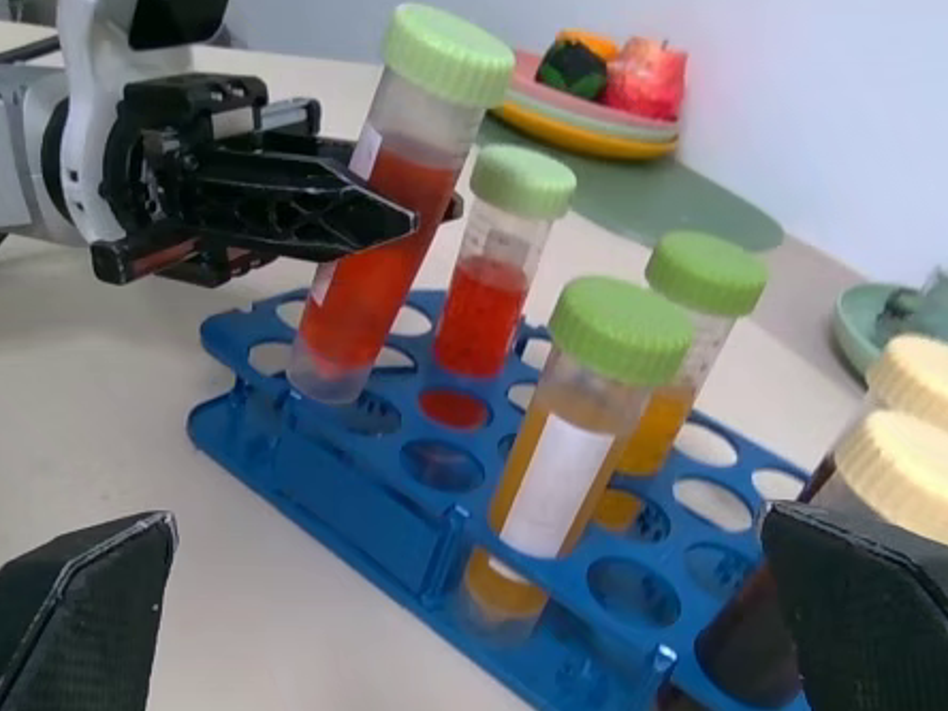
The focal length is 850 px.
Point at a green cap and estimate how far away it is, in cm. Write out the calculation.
Position in the image: (618, 325)
Edge pixels: (559, 304), (684, 358)
Apparent size = sqrt((684 - 559)^2 + (358 - 304)^2) = 136 px
Real size: about 3.2 cm
Distance from the camera = focal length * real size / apparent size = 850 * 3.2 / 136 = 20.0 cm
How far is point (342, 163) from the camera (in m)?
0.246
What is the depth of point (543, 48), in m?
0.873
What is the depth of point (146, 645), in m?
0.089
